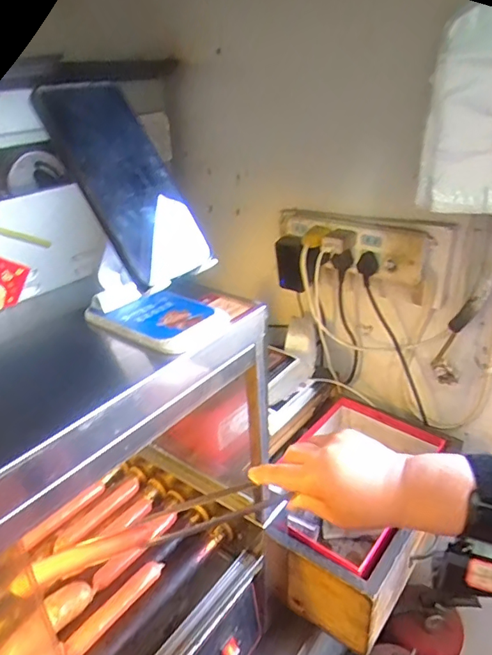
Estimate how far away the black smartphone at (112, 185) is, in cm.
36.9
